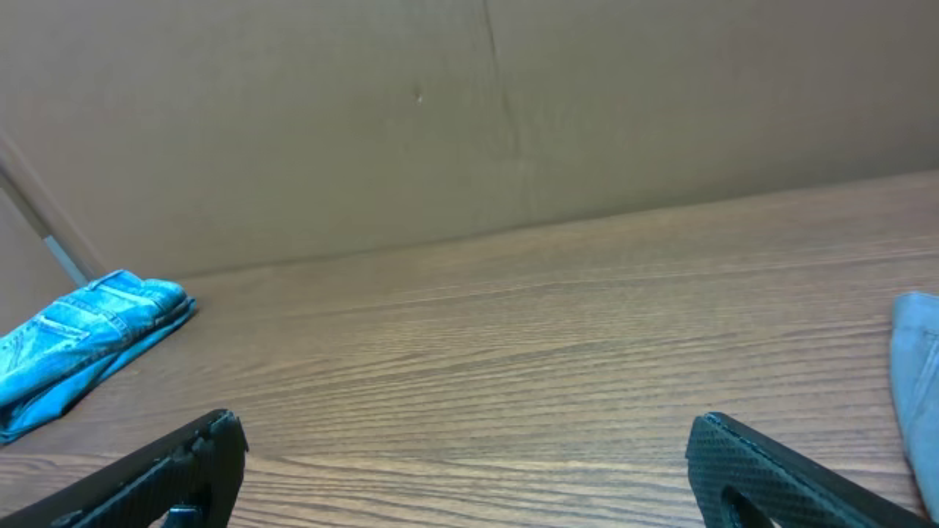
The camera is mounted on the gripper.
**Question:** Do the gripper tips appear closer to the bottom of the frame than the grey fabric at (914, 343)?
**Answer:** yes

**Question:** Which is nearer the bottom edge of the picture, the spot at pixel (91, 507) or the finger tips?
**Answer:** the spot at pixel (91, 507)

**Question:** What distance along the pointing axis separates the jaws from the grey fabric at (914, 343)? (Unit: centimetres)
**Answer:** 17.7

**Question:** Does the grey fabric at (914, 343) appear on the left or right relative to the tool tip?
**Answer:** right

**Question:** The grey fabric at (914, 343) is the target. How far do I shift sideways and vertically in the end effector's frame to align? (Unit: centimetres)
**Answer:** 28.0 to the right; 9.8 down

